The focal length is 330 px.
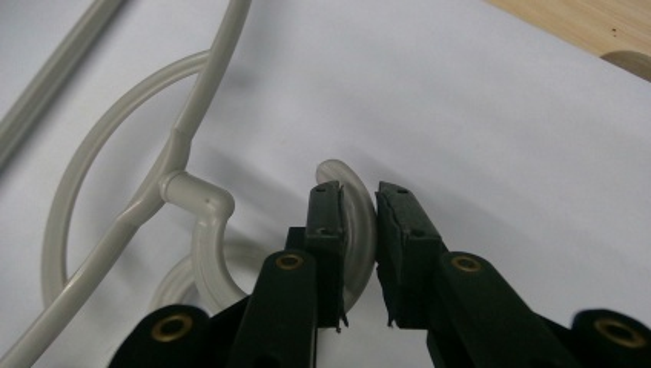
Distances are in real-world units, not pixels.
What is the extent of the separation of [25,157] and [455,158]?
0.220m

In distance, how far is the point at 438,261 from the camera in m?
0.071

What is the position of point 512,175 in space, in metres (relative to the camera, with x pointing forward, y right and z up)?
(0.161, 0.091, 0.004)

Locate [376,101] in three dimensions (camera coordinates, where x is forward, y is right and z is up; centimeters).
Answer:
(17.3, 2.7, 4.2)

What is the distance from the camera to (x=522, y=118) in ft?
0.551

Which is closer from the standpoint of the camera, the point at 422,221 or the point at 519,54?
the point at 422,221

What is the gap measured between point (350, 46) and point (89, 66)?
14.5 centimetres

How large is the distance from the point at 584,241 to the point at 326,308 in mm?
143

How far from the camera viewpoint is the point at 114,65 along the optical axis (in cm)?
18.3

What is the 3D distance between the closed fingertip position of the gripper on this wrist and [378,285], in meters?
0.058

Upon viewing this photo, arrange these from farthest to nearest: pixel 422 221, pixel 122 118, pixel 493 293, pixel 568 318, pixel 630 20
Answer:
1. pixel 630 20
2. pixel 122 118
3. pixel 568 318
4. pixel 422 221
5. pixel 493 293

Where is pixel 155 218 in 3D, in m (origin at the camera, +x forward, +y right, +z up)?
(0.162, -0.082, -0.017)

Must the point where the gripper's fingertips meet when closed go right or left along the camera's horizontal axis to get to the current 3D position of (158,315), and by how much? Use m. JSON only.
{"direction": "left", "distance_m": 0.038}

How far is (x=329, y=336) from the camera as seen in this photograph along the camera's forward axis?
0.147 m

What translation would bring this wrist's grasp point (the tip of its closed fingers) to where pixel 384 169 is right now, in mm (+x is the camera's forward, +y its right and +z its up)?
(52, 20, 14)

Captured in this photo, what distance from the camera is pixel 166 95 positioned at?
177mm

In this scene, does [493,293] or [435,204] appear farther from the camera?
[435,204]

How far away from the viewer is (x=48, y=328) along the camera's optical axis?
12.9cm

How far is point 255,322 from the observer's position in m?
0.053

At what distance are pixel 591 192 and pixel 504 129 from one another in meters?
0.050

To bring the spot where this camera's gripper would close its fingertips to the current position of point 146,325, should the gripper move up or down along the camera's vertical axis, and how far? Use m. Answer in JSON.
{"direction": "down", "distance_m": 0.017}

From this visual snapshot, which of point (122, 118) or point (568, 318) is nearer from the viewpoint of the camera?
point (568, 318)

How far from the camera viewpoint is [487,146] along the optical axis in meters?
0.165

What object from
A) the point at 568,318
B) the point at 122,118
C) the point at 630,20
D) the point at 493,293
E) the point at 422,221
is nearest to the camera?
the point at 493,293

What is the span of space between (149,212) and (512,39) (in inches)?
8.03

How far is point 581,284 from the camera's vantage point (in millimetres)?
149

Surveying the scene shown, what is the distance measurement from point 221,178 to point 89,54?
0.356 feet
